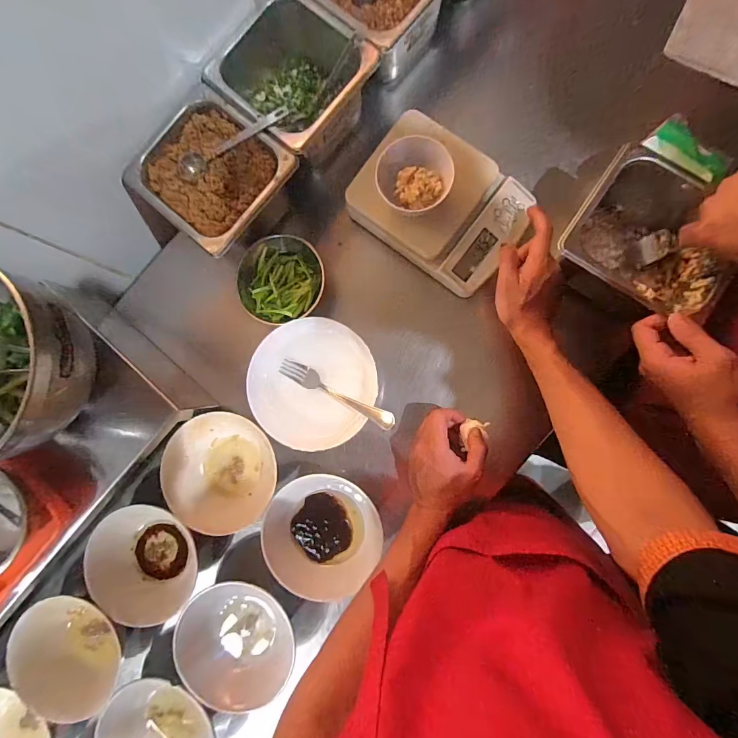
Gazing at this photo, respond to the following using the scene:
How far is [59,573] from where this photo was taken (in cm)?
57.0

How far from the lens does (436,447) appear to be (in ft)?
1.546

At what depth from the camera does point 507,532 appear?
0.424 metres

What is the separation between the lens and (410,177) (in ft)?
1.515

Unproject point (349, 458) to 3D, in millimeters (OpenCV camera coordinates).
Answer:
(-28, 127, 537)

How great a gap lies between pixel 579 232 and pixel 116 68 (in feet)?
1.952

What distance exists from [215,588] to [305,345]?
1.110 ft

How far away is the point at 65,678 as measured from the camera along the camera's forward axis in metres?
0.540

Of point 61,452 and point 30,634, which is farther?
point 30,634

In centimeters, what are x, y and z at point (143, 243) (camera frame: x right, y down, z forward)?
(-36.0, -20.1, 60.6)

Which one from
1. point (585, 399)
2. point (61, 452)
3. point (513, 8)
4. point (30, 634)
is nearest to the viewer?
point (585, 399)

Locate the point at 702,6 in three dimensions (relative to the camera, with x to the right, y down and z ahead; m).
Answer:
(0.454, -0.494, 0.517)

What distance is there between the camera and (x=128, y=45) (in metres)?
0.416

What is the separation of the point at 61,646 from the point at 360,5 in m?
0.953

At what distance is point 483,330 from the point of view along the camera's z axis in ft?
1.679

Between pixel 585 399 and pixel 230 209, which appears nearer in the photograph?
pixel 585 399

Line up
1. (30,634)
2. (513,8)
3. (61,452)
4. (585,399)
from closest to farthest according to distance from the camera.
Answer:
(585,399) → (61,452) → (30,634) → (513,8)

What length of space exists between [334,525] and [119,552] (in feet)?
0.963

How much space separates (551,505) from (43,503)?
0.587 meters

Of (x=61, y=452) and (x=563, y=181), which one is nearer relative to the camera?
(x=61, y=452)

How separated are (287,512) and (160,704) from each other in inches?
13.01

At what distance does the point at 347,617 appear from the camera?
1.299 ft

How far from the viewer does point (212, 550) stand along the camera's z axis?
0.544 m
